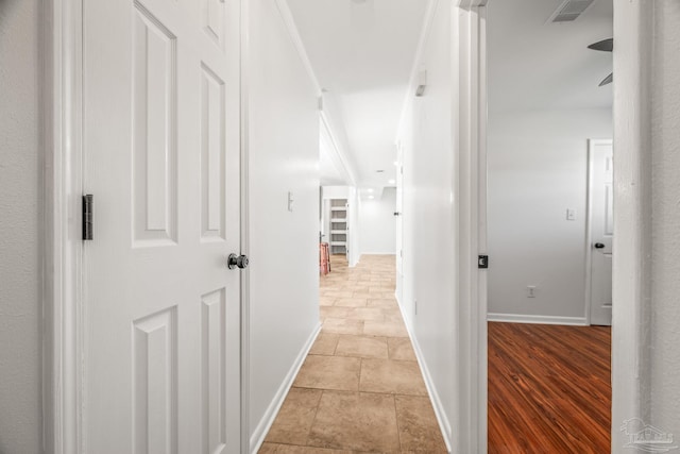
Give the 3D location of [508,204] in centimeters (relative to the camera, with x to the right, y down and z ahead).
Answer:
(196, -26, 330)

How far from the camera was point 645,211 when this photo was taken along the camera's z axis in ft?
1.30

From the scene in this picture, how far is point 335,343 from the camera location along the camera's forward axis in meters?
2.58

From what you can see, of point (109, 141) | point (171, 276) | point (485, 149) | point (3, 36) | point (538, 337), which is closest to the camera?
point (3, 36)

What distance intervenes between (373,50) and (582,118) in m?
2.66

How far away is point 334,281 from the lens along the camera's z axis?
18.5ft

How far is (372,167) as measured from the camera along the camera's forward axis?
6.61 meters

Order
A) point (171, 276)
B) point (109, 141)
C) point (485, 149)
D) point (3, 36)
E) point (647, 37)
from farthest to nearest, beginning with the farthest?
point (485, 149)
point (171, 276)
point (109, 141)
point (3, 36)
point (647, 37)

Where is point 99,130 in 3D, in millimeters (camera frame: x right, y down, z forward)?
(-514, -207, 607)

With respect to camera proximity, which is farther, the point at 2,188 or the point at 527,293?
the point at 527,293

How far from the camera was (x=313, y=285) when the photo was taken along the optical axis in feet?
8.93

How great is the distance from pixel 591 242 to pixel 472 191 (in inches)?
116

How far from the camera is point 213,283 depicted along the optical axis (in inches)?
41.2

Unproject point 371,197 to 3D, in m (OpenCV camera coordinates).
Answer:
(1.28, -1.21, 11.58)

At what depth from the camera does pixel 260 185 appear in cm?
146

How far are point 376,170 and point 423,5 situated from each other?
17.1 feet

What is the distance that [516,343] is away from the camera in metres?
2.70

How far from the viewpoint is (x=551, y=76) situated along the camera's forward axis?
2.54m

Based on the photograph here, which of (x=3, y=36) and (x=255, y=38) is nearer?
(x=3, y=36)

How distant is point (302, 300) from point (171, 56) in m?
1.84

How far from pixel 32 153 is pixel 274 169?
1188mm

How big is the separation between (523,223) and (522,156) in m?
0.78
